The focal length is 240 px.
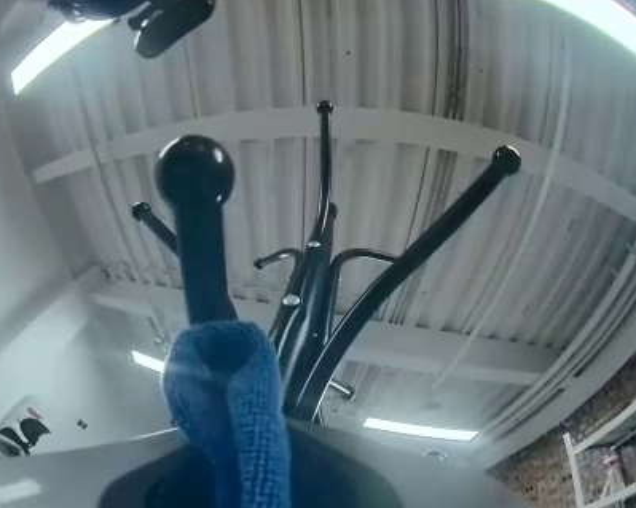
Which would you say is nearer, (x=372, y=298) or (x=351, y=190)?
(x=372, y=298)

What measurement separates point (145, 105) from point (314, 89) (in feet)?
3.859

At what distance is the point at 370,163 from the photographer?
4.914ft

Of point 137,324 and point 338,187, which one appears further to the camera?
point 137,324

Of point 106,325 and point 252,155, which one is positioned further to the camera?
point 106,325

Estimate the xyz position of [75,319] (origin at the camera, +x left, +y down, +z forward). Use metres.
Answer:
(2.665, 0.631, 1.761)

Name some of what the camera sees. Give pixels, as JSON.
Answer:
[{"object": "pole", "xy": [302, 311]}, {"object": "cloth", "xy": [230, 438]}]

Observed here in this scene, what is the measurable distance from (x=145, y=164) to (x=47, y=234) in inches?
53.09

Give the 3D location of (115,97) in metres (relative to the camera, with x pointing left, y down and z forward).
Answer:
(1.396, -1.271, 1.294)

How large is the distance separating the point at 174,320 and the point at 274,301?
3.378 feet

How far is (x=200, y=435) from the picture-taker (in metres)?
0.053

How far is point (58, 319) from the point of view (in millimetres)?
1538

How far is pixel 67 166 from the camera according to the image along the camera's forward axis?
1261mm

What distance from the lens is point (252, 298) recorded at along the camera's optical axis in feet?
7.049

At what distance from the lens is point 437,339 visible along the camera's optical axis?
75.08 inches

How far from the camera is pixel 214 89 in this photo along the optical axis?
1.330 metres

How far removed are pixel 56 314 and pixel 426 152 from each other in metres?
3.495

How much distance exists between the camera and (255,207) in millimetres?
1715
